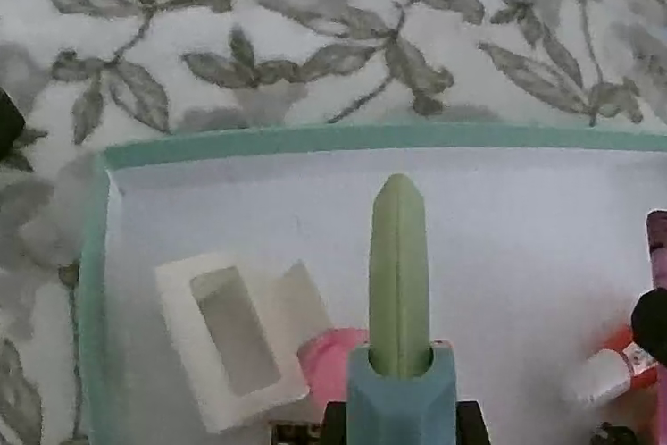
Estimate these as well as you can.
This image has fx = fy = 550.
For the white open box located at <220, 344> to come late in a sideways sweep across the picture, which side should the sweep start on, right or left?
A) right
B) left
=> A) right
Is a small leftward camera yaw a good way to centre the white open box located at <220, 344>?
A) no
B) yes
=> B) yes
